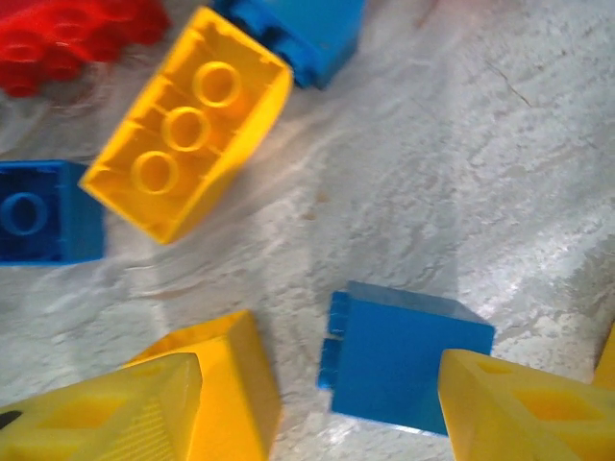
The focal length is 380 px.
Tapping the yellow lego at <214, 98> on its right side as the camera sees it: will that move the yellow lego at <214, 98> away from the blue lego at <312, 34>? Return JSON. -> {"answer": "yes"}
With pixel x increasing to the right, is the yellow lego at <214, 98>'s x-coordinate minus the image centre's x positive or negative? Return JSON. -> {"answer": "negative"}
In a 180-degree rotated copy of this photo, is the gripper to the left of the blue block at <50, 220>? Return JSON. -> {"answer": "yes"}
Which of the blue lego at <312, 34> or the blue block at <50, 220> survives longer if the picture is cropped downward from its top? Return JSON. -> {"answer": "the blue block"}
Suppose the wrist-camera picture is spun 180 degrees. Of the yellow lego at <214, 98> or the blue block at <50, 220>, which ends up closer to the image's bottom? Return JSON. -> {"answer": "the yellow lego"}
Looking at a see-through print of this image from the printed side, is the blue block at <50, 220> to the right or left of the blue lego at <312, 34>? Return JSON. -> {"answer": "left"}
